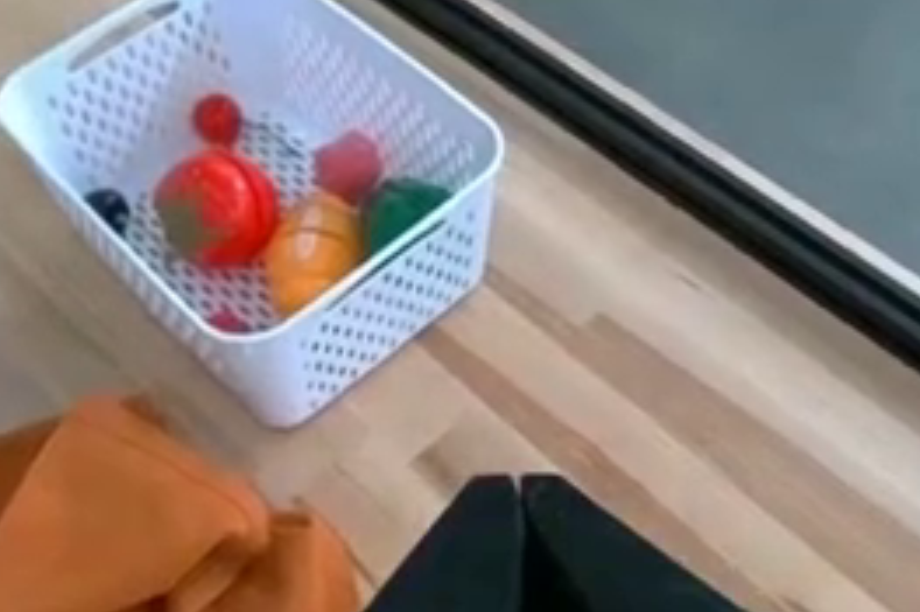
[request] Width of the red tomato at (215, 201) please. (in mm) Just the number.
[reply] 52
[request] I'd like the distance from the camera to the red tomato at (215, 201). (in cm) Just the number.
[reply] 49.8
